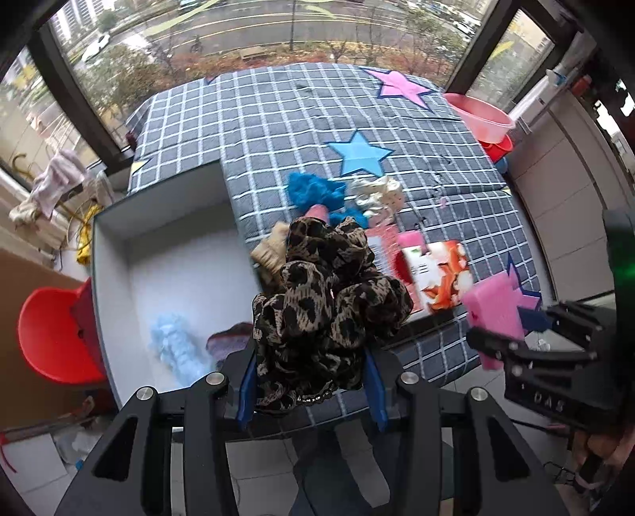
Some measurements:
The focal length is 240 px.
What's the distance from my viewpoint to point (166, 193)? Answer in centimeters.
27.3

Give me the difference in range between point (372, 222) and point (392, 329), the first being farther. Answer in centimeters.
24.6

I want to know how far point (392, 329) is from point (518, 218). Answer in centimeters.
57.2

distance from point (353, 280) to point (166, 193)? Answer in centimeters.
29.1

